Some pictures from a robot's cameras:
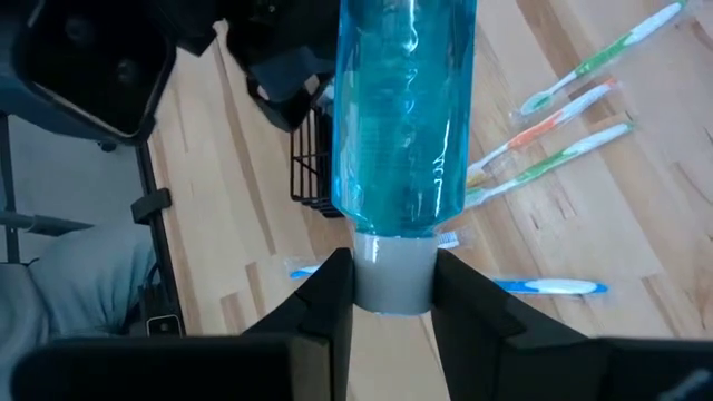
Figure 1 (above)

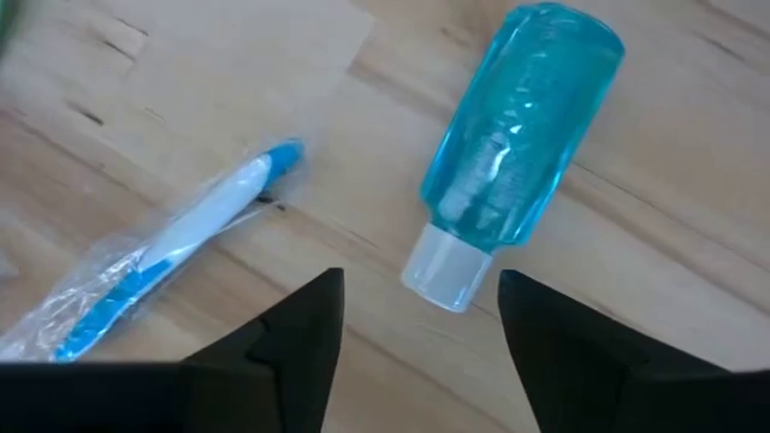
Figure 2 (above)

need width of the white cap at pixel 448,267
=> 2.2 centimetres or so.
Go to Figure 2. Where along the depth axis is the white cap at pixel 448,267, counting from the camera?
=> I'd estimate 11.3 centimetres.
